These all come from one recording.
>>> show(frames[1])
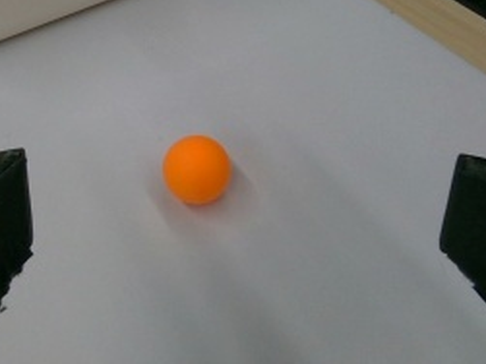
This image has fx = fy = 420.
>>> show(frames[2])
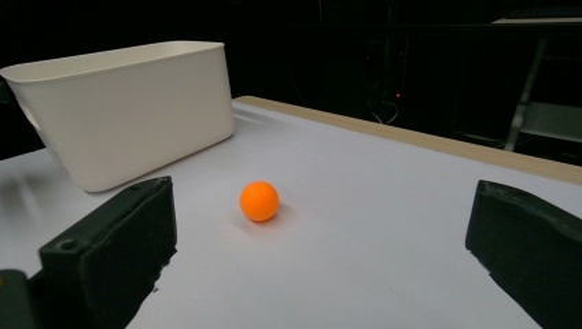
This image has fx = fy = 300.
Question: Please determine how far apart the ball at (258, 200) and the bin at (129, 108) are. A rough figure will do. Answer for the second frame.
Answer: About 210mm

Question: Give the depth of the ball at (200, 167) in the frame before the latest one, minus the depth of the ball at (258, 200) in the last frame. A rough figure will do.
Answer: -58mm

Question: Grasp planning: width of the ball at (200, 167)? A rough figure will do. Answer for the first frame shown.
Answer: About 39mm

